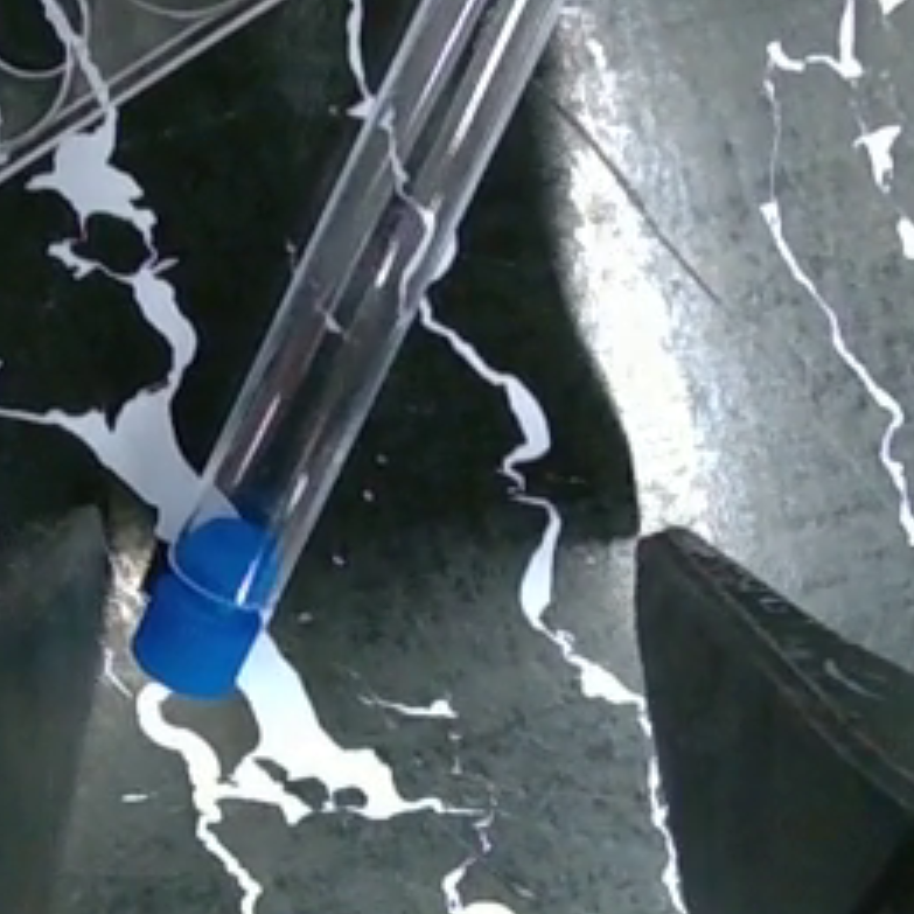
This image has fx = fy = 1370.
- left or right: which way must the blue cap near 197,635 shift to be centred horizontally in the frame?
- Right
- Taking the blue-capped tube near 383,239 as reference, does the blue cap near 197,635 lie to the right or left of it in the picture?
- Left
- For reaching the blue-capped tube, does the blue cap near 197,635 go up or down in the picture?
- Up
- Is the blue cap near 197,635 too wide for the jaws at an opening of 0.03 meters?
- Nope
